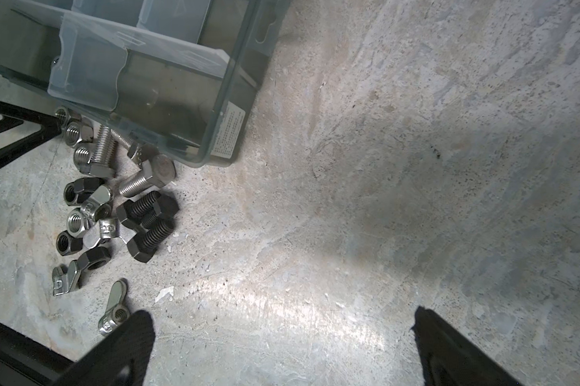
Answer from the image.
Is the black nut at (96, 256) less than 9 centimetres from the gripper's fingertips?
no
